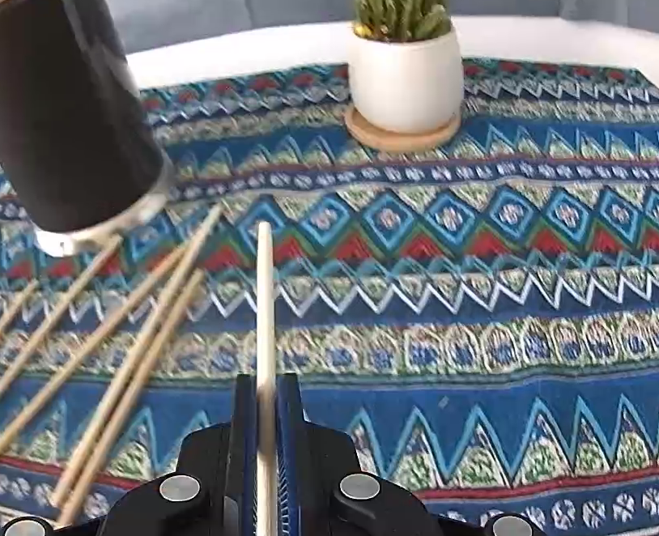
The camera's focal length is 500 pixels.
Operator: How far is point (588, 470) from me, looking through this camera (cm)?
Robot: Somewhere near 17.1 centimeters.
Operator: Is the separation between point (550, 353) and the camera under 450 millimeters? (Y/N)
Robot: Y
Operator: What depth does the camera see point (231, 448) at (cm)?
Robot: That's 9.1 centimeters.
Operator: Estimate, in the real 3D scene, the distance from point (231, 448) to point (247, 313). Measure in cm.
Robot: Best guess: 15.5 centimeters.
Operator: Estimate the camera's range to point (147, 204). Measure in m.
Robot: Estimated at 0.308 meters.
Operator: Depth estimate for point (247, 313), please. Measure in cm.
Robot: 24.4 centimeters or so.
